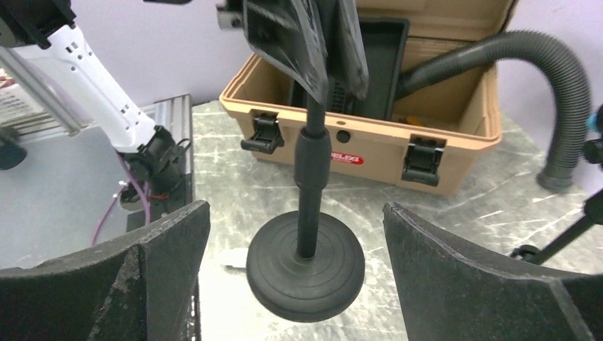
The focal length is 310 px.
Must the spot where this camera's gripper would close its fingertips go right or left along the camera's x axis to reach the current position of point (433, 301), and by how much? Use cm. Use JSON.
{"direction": "right", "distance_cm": 4.2}

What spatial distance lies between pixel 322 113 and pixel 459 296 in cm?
12.0

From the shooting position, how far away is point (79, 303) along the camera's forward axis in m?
0.065

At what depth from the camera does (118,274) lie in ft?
0.255

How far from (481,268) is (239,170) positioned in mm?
621

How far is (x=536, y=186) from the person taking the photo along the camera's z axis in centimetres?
56.9

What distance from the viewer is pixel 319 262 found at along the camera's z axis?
26.8 centimetres

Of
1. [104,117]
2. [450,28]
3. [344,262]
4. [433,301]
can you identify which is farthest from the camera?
[450,28]

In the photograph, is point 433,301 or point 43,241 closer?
point 433,301

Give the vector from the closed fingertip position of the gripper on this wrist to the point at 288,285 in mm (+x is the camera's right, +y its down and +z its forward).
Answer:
(-10, 78, 107)

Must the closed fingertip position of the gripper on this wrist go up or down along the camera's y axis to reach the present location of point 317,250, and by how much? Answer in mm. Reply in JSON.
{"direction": "down", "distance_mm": 54}

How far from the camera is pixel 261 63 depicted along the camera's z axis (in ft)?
2.054

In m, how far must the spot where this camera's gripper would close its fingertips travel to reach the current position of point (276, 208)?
0.450

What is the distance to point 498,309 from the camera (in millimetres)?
58

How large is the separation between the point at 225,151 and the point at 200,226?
22.87 inches

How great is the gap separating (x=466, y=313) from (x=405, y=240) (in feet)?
0.143

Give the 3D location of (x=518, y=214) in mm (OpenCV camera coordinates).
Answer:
(373, 81, 538)

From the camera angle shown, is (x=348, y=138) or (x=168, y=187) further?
(x=168, y=187)

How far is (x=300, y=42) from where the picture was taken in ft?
0.502

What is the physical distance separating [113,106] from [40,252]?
34.9 centimetres

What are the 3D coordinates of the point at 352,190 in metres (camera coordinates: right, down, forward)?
(0.088, 0.041, 0.603)

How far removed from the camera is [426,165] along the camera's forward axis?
1.514ft

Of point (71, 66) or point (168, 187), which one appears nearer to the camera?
point (71, 66)

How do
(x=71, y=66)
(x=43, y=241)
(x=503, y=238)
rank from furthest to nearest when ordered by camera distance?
1. (x=43, y=241)
2. (x=503, y=238)
3. (x=71, y=66)

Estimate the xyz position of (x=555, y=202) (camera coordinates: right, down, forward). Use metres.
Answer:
(0.444, 0.060, 0.546)

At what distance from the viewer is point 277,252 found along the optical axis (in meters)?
0.275

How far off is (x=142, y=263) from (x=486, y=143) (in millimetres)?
448
